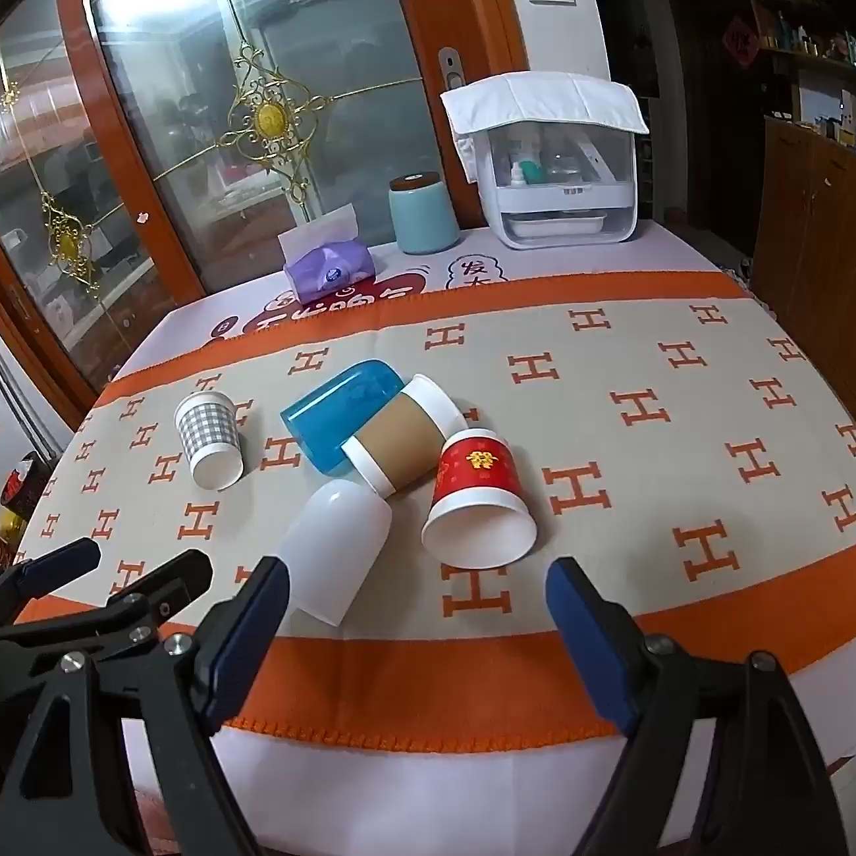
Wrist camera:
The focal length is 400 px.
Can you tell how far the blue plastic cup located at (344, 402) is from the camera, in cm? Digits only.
32.9
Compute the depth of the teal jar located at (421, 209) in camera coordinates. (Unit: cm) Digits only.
57.0
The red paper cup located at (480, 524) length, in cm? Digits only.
9.1
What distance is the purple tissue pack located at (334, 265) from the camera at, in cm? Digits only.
57.7
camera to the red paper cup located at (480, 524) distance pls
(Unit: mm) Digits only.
249
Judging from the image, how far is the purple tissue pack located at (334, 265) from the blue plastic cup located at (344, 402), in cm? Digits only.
36.1
